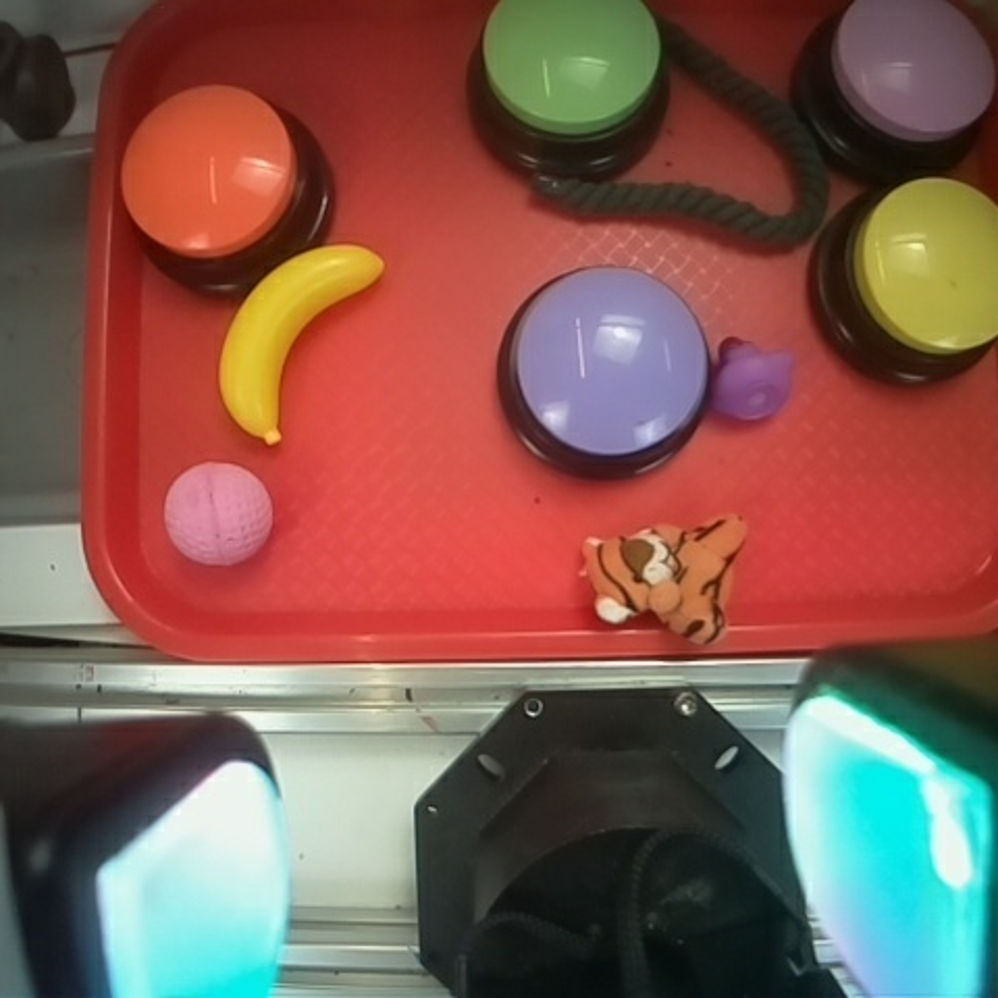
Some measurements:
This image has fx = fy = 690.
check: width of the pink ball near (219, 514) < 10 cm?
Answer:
Yes.
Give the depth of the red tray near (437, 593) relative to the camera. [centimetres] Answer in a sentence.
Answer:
The red tray near (437, 593) lies at roughly 29.2 cm from the camera.
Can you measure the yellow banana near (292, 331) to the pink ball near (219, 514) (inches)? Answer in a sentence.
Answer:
Going straight from the yellow banana near (292, 331) to the pink ball near (219, 514) covers 3.2 in.
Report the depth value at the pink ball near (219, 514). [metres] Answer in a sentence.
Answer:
The pink ball near (219, 514) has a depth from the camera of 0.254 m.
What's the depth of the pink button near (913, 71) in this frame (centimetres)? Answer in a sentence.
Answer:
Relative to the camera, the pink button near (913, 71) sits at a depth of 27.9 cm.
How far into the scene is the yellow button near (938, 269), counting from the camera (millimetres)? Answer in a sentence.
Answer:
The yellow button near (938, 269) is at a depth of 275 mm.
